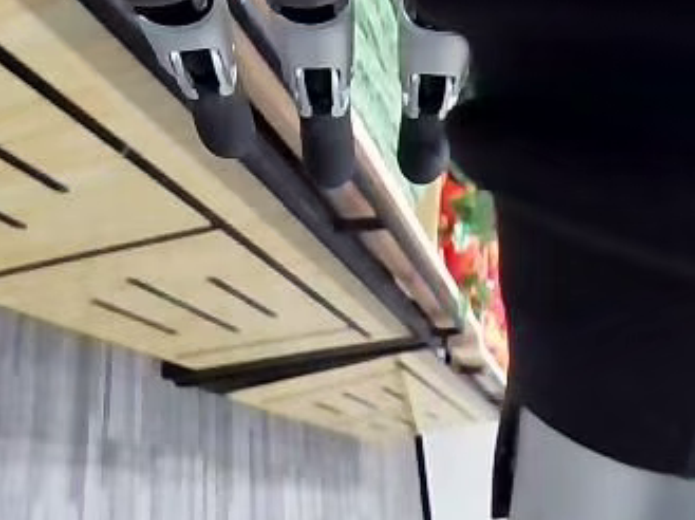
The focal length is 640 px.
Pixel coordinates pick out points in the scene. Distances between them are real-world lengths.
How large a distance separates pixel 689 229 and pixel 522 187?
0.051 ft

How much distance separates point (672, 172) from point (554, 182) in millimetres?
10

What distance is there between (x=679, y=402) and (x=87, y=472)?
3.921 ft

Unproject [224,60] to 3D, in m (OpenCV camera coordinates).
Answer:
(-0.030, -0.050, 0.169)

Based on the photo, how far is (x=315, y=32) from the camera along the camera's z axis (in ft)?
0.534

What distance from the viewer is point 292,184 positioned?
0.614 metres

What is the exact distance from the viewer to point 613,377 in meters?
0.062

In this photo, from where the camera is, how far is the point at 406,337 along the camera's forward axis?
97.7 cm

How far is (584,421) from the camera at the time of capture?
67mm

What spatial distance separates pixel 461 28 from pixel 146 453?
1295 millimetres

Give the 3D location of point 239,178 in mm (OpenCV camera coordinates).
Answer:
(-95, -74, 604)

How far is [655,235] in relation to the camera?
5.1cm

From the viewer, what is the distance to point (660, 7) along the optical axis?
0.046m

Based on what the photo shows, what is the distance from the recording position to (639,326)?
0.058 meters

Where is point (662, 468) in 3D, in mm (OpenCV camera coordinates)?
(33, 22, 63)

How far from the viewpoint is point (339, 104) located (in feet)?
0.627
